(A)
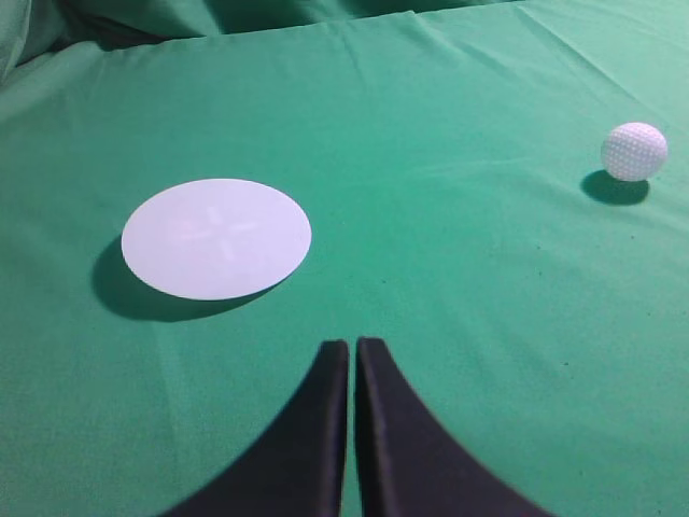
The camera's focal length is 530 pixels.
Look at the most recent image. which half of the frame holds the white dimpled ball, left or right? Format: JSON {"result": "right"}
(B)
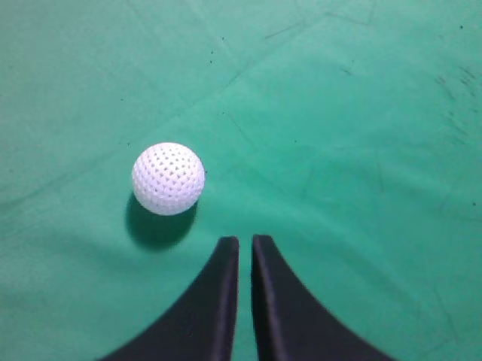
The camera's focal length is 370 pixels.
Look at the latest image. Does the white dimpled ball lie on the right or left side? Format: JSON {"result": "left"}
